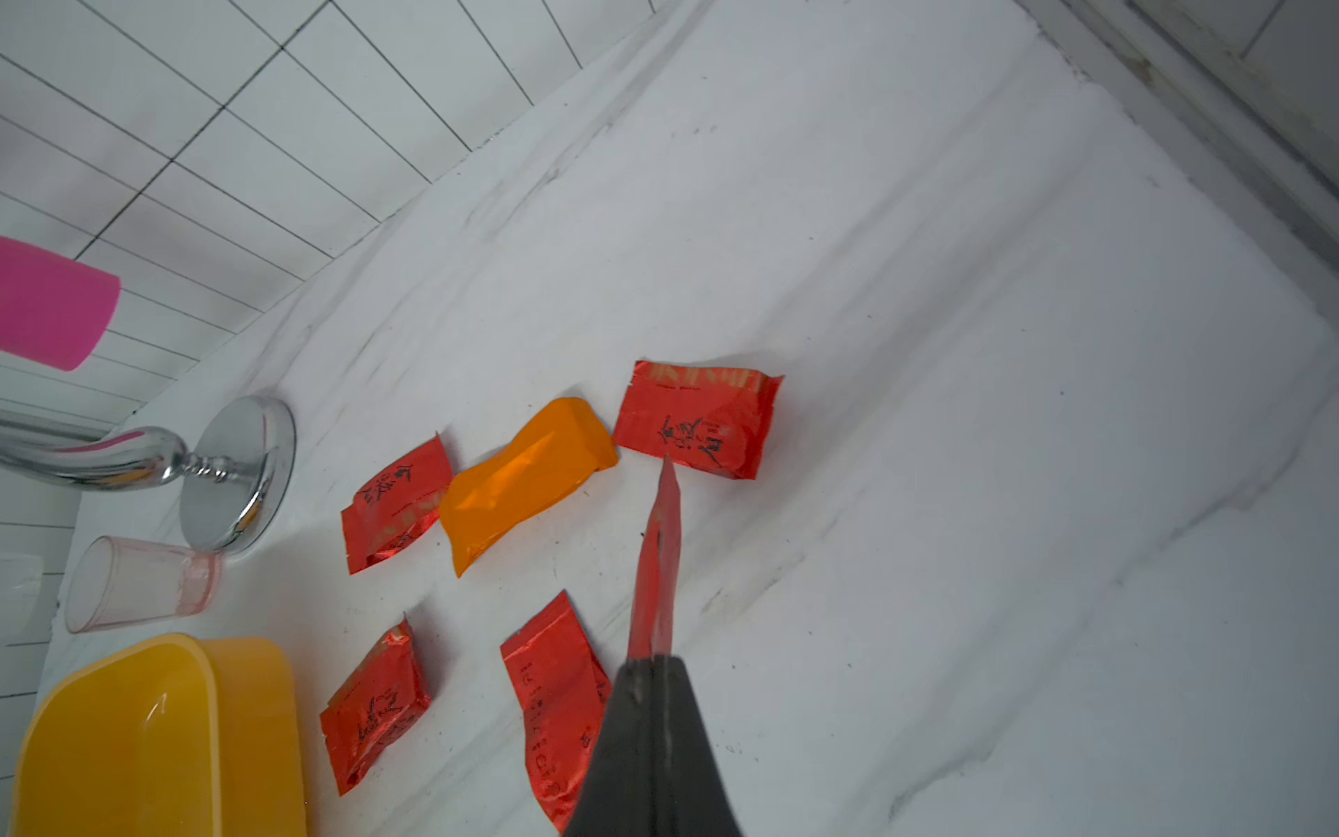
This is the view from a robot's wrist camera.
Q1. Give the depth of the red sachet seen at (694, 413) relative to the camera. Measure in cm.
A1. around 27.4 centimetres

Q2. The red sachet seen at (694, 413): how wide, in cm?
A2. around 5.7 centimetres

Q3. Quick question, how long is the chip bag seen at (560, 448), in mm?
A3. around 126 millimetres

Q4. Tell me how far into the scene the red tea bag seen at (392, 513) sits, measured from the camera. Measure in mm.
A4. around 346 millimetres

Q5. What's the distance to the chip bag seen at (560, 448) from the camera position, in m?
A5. around 0.295 metres

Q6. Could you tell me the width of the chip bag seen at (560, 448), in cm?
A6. around 4.8 centimetres

